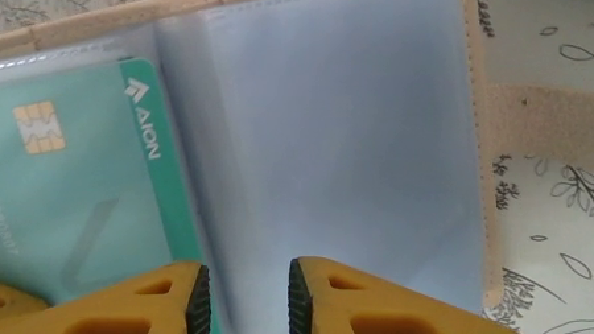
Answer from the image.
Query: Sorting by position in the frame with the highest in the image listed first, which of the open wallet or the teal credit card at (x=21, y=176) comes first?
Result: the open wallet
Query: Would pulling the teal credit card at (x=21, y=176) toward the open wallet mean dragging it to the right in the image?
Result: yes
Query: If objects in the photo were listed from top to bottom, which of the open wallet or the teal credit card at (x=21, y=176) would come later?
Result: the teal credit card
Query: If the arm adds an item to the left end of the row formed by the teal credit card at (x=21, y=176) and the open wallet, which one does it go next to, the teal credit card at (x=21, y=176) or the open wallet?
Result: the teal credit card
